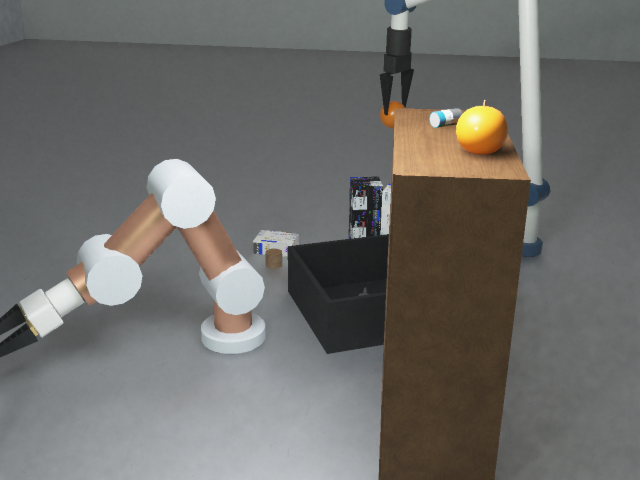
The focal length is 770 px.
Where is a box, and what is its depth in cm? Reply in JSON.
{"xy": [365, 207], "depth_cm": 203.1}
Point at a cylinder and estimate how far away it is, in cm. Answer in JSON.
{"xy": [273, 258], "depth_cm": 198.4}
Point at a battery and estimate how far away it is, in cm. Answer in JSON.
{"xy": [445, 117], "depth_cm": 125.7}
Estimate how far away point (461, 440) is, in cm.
119.7
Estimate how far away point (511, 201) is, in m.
1.038
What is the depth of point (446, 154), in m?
1.130
